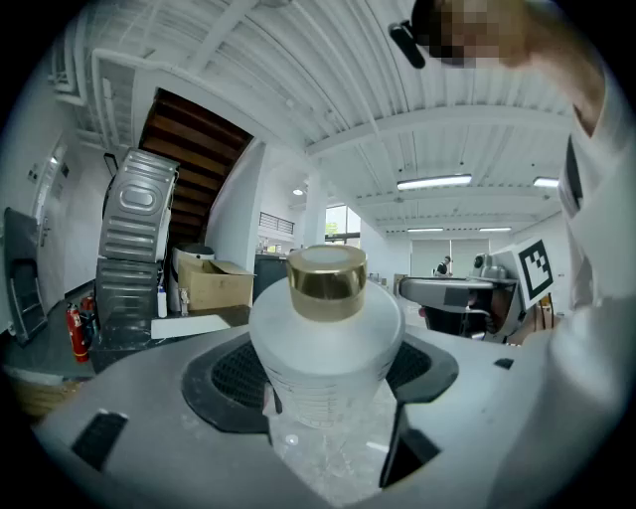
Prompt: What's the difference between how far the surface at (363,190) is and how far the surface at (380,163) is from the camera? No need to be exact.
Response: 98 centimeters

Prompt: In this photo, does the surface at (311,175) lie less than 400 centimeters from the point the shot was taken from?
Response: yep

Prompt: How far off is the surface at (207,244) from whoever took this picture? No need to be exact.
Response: 240 centimeters

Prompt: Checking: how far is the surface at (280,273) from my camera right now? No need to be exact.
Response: 195 centimeters

